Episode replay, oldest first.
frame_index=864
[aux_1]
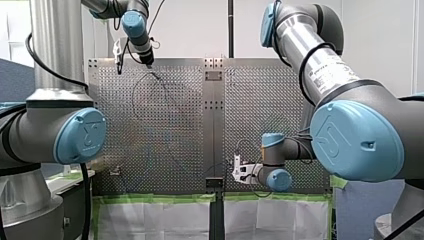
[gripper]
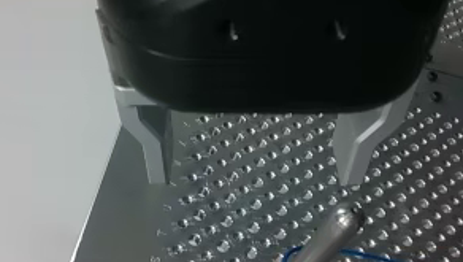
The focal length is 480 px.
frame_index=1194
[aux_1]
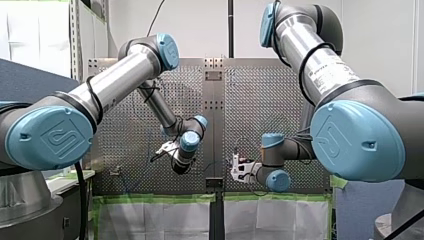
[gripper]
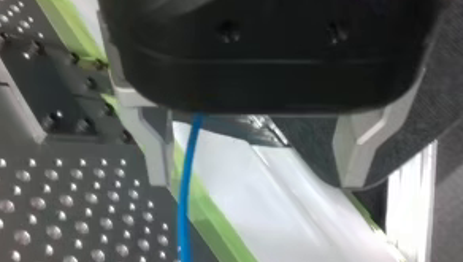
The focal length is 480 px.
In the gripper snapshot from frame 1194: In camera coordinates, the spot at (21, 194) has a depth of 26.4 centimeters.
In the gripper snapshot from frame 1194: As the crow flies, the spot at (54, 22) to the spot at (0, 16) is 6.3 centimeters.
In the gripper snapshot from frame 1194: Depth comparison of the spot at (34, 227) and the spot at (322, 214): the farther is the spot at (322, 214).
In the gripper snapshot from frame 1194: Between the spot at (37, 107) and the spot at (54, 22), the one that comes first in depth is the spot at (37, 107).
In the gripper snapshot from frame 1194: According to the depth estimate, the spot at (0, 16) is 38.5 centimeters from the camera.
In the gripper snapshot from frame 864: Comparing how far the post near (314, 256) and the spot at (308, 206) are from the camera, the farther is the spot at (308, 206).
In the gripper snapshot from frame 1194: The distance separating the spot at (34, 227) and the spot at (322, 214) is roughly 41.3 centimeters.
